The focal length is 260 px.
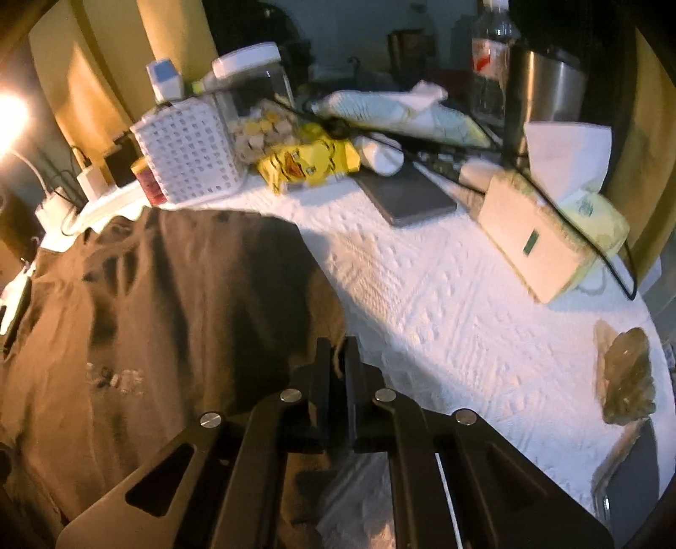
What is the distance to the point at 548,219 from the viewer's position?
0.115 meters

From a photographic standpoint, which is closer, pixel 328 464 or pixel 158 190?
pixel 328 464

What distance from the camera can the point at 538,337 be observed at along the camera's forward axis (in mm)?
121

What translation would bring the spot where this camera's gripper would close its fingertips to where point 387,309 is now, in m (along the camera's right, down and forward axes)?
(0.030, -0.017, 0.021)

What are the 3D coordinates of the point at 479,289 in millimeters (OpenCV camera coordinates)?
(92, 9, 149)

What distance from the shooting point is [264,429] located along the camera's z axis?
0.203ft

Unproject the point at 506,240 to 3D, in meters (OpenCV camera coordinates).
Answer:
(0.121, -0.025, 0.154)

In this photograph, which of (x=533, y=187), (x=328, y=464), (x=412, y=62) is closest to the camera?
(x=328, y=464)

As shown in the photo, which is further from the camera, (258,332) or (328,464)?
(258,332)

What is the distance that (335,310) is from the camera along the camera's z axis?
146 millimetres

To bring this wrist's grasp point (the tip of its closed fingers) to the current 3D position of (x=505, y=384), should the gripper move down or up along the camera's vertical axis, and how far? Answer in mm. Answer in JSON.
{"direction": "down", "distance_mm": 22}

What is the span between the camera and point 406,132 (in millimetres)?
204

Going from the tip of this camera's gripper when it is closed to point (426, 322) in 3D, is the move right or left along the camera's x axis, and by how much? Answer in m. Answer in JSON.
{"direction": "right", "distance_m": 0.051}

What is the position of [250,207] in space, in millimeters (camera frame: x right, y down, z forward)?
(-78, -65, 232)

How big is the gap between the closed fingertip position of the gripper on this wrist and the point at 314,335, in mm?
16

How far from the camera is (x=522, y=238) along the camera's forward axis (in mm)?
138

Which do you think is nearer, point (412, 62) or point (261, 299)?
point (261, 299)

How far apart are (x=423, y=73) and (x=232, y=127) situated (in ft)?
1.430

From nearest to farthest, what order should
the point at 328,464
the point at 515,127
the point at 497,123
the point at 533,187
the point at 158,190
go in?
the point at 328,464 < the point at 533,187 < the point at 515,127 < the point at 497,123 < the point at 158,190

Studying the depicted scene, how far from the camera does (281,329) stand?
0.137m

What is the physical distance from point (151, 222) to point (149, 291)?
0.108 meters

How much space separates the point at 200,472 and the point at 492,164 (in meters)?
0.291

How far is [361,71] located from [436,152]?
33.6cm

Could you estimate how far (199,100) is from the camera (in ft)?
0.551

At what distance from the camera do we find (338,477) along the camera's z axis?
0.310ft

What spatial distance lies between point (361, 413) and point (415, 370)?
0.063 meters

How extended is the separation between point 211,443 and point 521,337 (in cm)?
16.1
